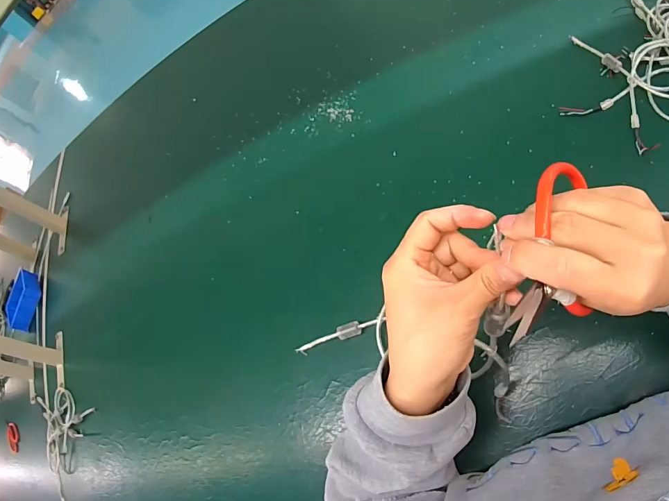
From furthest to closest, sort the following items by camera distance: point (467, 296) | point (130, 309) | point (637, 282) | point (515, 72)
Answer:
point (130, 309)
point (515, 72)
point (467, 296)
point (637, 282)

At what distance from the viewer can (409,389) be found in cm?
25.2

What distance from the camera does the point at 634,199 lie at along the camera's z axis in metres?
0.175

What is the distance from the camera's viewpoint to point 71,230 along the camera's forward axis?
2.911ft

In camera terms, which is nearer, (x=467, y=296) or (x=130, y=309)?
(x=467, y=296)

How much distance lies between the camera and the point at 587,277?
0.556 feet

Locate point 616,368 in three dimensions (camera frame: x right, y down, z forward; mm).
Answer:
(264, 121, 333)

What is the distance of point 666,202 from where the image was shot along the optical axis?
0.341 meters

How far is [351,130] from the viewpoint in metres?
0.567

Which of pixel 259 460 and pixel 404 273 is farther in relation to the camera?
pixel 259 460

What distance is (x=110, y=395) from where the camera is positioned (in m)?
0.661

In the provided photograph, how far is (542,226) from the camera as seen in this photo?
7.80 inches

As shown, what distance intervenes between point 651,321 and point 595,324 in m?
0.060

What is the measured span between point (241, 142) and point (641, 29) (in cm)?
62.9

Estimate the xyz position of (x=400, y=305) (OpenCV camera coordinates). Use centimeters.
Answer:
(3.9, 3.3, 25.3)

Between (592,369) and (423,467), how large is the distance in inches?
8.00

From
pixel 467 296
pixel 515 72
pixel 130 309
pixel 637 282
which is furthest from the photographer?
pixel 130 309

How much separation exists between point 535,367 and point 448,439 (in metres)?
0.149

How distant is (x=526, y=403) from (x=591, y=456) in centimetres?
12.4

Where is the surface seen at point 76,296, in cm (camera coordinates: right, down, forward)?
(-56.1, 10.9, 79.6)

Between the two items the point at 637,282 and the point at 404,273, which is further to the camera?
the point at 404,273

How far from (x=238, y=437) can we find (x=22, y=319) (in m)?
0.766

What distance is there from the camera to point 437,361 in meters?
0.239
